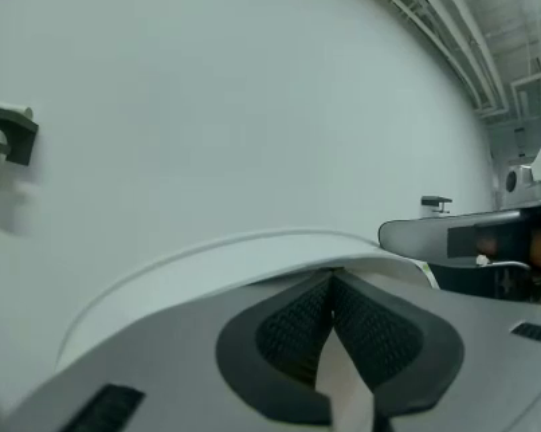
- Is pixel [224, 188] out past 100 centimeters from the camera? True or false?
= False
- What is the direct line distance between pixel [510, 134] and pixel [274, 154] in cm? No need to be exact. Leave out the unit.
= 458
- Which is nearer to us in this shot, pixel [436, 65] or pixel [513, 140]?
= pixel [436, 65]
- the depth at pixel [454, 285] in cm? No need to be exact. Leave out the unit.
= 13
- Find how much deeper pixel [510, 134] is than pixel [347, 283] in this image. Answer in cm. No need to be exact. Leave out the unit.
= 174
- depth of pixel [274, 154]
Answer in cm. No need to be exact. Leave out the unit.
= 60
